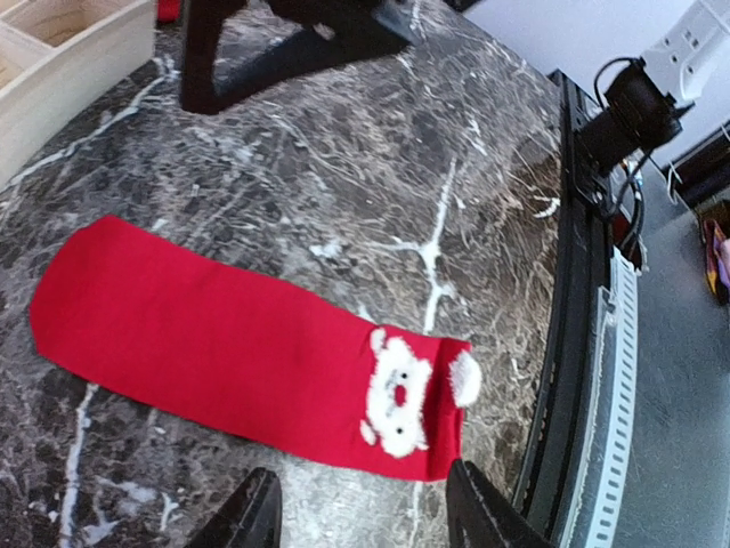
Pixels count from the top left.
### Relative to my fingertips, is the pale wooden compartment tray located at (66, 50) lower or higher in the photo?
The pale wooden compartment tray located at (66, 50) is higher in the photo.

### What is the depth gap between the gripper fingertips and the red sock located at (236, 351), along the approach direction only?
About 3.4 inches.

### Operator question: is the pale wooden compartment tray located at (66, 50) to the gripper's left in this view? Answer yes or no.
yes

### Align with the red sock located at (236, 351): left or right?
Left, judging by the image.

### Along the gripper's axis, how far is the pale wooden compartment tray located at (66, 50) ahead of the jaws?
The pale wooden compartment tray located at (66, 50): 4.8 inches.

